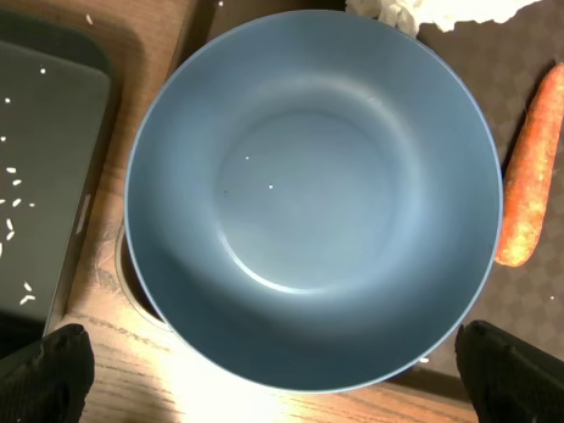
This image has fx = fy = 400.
(1) From the camera's view, which side of the tissue should you push, right or left, to slide it toward the carrot?
Solution: left
(2) Should I tell a person facing the camera to turn to their left from the tissue to find the carrot?
Solution: yes
